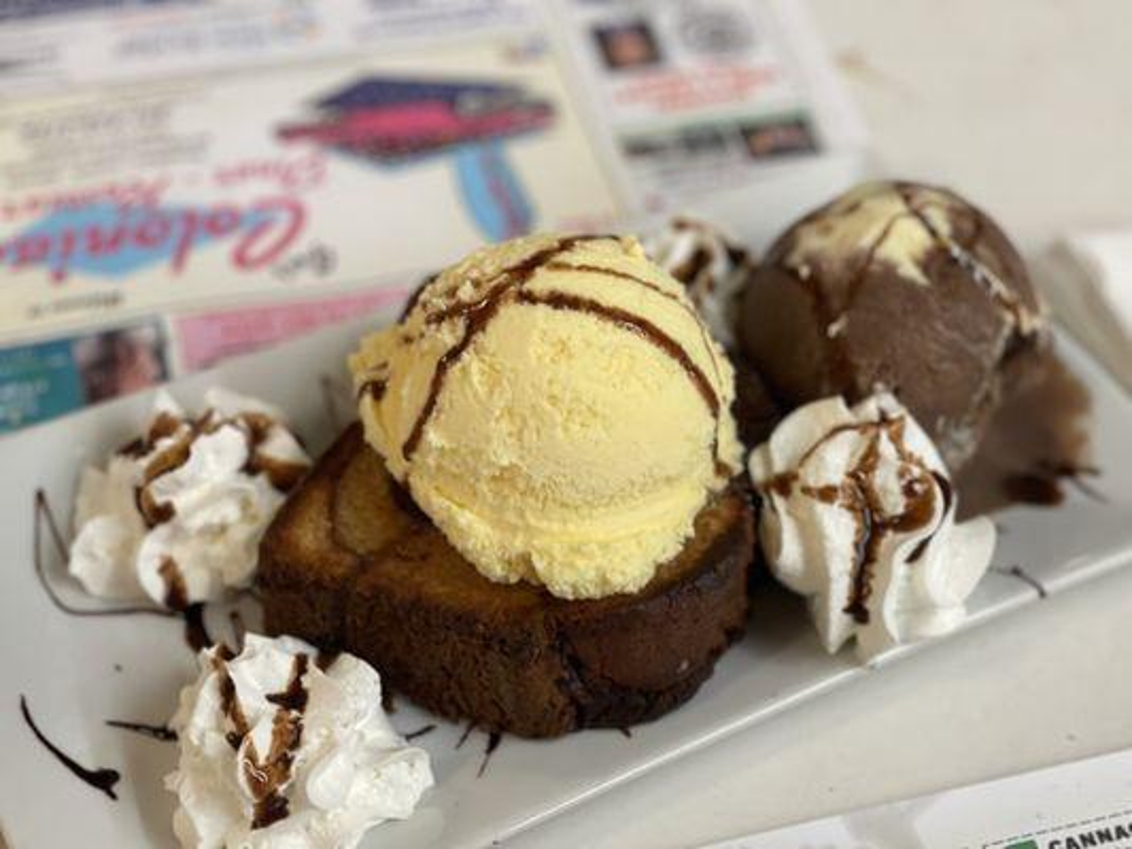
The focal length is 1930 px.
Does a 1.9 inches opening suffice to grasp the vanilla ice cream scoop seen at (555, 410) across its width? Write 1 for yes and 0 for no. 0
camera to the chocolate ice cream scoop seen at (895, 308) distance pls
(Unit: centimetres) Close to 40.5 centimetres.
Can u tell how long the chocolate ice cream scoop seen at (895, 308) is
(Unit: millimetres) I make the chocolate ice cream scoop seen at (895, 308) about 64 millimetres.
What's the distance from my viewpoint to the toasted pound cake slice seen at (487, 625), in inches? Roughly 14.3 inches.
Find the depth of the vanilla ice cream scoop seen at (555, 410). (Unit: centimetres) Approximately 35.8 centimetres.
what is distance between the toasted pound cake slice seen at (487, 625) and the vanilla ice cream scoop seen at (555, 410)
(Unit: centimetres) ~4.3 centimetres
